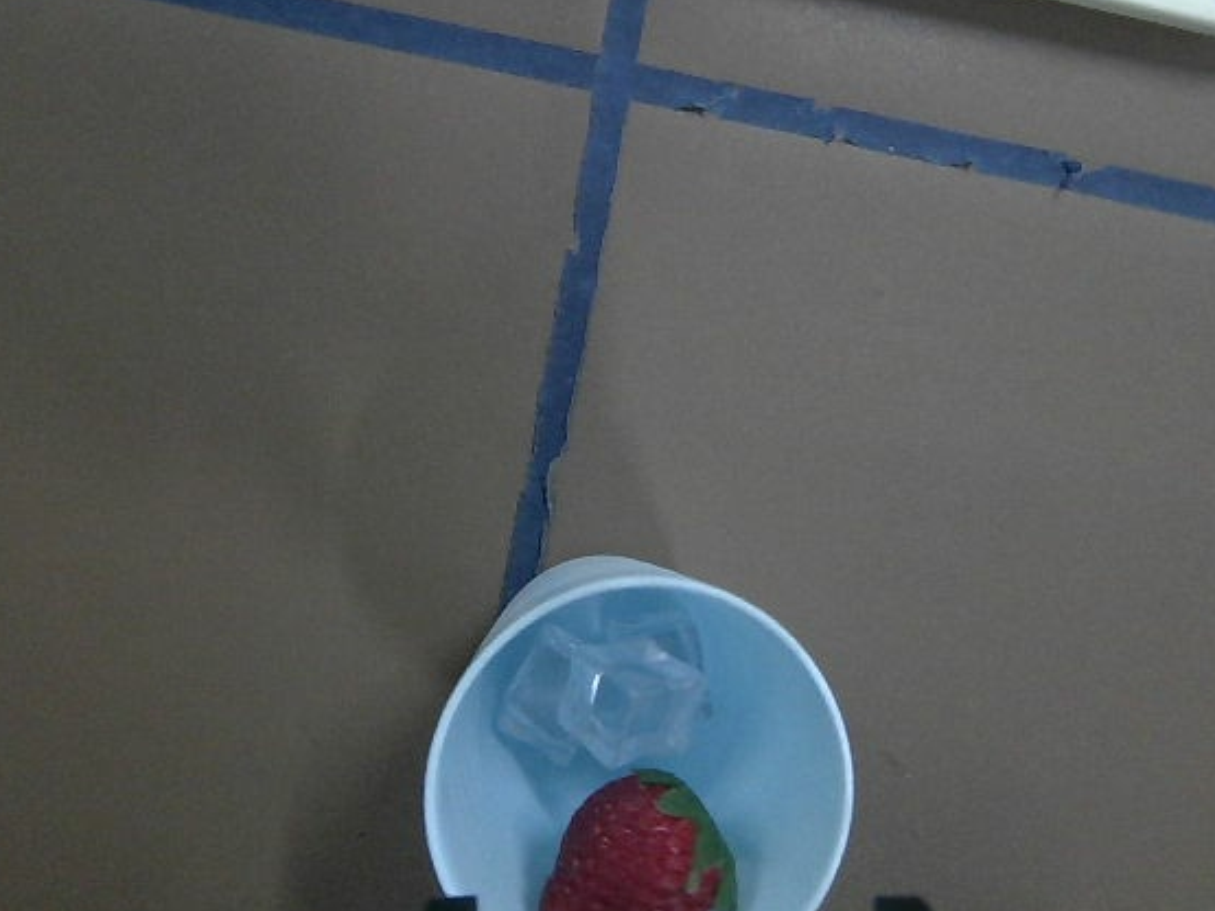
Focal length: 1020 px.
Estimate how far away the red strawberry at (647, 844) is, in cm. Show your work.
True span ≈ 3.3 cm
Edge pixels: (561, 844), (725, 844)
Apparent span = 725 − 561 = 164 px
Depth = focal length × true span ÷ apparent span = 1020 × 3.3 ÷ 164 = 20.5 cm
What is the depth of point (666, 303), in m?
0.264
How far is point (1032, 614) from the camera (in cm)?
27.4
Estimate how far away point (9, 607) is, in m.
0.247
